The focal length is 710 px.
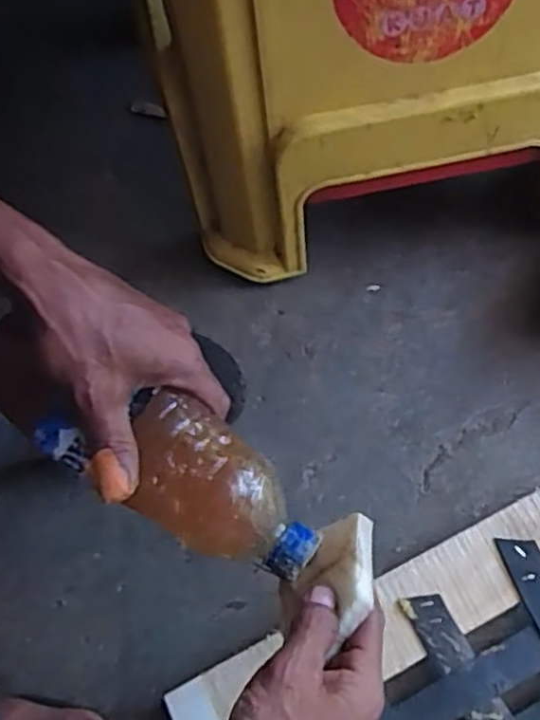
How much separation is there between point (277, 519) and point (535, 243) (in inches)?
14.67

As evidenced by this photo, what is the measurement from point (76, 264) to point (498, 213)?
394 mm

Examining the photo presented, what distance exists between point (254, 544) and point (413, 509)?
0.195 metres

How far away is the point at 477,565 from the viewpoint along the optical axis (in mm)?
504

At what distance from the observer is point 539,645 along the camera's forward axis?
47.2cm

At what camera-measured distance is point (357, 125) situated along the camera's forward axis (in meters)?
0.496

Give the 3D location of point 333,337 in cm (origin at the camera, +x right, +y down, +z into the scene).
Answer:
(6.2, -1.7, 62.4)

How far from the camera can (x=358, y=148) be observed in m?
0.509

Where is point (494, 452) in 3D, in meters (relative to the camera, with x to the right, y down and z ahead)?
(0.188, 0.078, 0.560)

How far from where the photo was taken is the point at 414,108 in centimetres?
49.3

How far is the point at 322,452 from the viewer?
23.01 inches

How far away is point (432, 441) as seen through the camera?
0.573 m

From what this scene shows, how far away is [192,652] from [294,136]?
0.380 meters

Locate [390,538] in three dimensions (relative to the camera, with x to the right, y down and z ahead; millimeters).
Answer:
(99, 143, 548)

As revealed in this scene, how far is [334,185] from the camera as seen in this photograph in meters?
0.541

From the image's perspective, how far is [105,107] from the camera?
0.758 meters

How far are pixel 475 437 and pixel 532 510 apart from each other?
8.2cm
